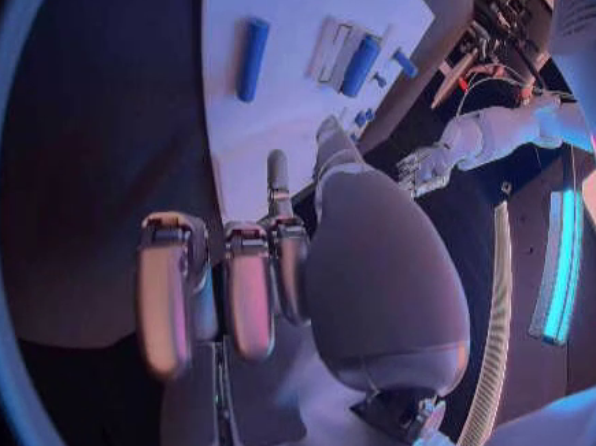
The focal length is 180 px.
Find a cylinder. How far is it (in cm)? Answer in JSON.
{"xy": [361, 64], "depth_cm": 17.8}
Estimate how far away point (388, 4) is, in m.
0.164
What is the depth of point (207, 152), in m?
0.159
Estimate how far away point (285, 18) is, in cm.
11.3
